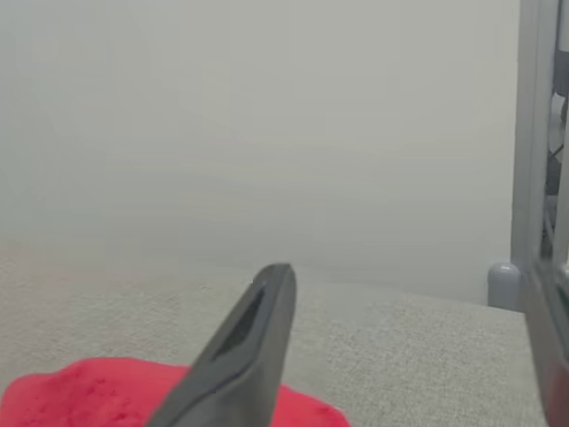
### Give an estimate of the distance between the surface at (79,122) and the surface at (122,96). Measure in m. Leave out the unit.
0.099

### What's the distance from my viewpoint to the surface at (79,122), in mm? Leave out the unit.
872

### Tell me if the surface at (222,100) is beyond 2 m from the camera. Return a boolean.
False

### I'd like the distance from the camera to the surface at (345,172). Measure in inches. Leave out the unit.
27.0

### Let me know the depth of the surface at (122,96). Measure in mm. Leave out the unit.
810

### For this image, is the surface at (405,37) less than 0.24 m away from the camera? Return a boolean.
False

